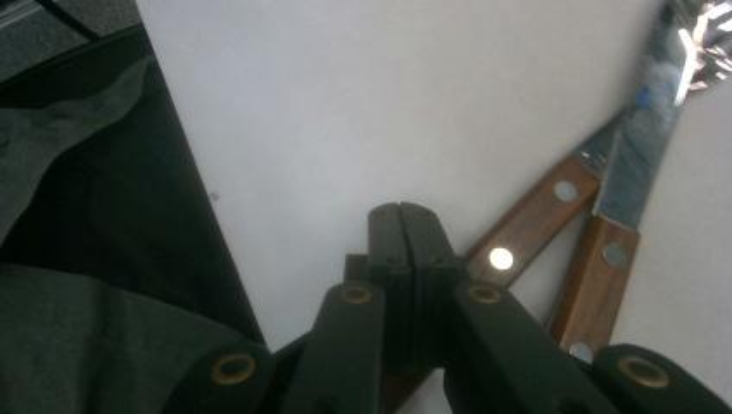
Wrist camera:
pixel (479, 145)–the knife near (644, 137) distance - 4.7 cm.
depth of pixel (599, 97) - 11.9 cm.
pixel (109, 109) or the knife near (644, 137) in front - The knife near (644, 137).
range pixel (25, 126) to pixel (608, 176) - 25.0 cm.
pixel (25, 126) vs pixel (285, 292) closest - Pixel (285, 292).
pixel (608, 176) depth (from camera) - 10.6 cm.
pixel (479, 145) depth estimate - 11.9 cm.
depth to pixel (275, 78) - 13.1 cm.
